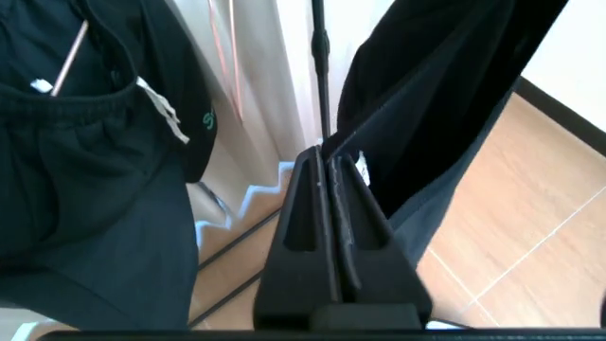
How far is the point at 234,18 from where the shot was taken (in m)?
0.710

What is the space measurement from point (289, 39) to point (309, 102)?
36.0 centimetres

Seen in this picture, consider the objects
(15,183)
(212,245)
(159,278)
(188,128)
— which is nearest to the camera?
(15,183)

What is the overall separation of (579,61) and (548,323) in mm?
938

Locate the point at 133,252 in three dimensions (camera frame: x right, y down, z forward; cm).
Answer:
(-25.6, 12.3, 46.2)

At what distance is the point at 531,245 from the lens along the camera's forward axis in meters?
1.112

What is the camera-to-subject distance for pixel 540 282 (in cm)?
105.4

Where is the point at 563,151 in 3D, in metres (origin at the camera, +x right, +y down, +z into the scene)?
(1.069, -0.080, 1.260)

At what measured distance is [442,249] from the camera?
114.6 centimetres

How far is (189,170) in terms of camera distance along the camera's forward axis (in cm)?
69.3

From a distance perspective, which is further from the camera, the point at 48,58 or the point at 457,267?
the point at 457,267

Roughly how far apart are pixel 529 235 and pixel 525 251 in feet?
0.217

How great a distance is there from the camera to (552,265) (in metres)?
1.074

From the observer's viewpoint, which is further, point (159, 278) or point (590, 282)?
point (590, 282)

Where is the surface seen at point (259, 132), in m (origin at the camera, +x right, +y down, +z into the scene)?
(-0.145, -0.132, 1.052)

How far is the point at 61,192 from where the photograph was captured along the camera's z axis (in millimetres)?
373

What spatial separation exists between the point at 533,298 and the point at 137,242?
121.8cm

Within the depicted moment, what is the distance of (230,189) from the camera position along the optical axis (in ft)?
3.914

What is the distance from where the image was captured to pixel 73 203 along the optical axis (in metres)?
0.382

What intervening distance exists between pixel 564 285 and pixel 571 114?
26.95 inches

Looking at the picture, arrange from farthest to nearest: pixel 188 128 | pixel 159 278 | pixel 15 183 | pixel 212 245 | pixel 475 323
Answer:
pixel 212 245 > pixel 475 323 > pixel 188 128 > pixel 159 278 > pixel 15 183

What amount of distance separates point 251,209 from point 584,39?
138.7cm

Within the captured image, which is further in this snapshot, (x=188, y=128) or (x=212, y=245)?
(x=212, y=245)
